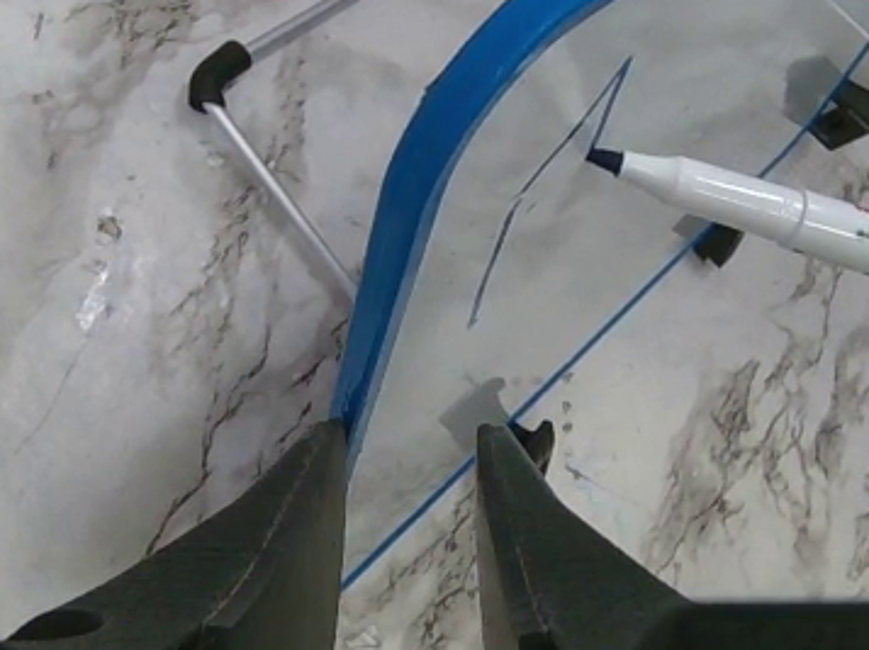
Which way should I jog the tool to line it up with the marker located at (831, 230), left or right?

It's right for the marker located at (831, 230).

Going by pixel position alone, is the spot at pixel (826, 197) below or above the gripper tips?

The spot at pixel (826, 197) appears above the gripper tips in the image.

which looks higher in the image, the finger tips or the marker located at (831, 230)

In the image, the marker located at (831, 230) appears higher than the finger tips.

